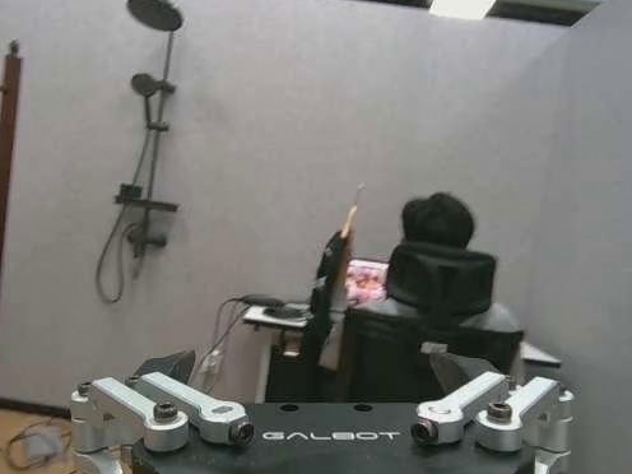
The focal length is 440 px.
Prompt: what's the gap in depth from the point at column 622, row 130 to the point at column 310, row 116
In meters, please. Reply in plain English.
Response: That's about 0.36 meters.

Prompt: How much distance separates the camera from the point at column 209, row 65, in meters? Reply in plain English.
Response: I'd say 1.98 meters.

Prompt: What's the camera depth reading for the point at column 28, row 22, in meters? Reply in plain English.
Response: Close to 1.91 meters.

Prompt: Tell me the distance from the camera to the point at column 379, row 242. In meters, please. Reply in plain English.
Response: Around 2.06 meters.

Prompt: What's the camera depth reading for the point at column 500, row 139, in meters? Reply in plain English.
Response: It's about 2.09 meters away.

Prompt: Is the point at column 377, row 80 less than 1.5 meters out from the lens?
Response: no

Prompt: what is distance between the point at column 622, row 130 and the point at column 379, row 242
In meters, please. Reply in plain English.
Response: Around 1.02 meters.

